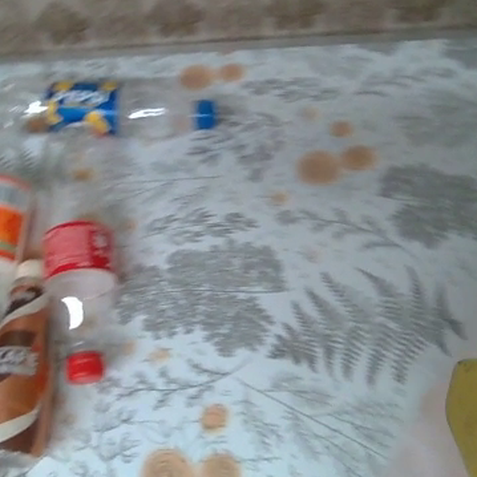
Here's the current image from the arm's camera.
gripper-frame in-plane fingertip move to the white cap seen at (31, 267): left: 13.5 cm and down: 18.6 cm
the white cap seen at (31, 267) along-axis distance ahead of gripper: 32.2 cm
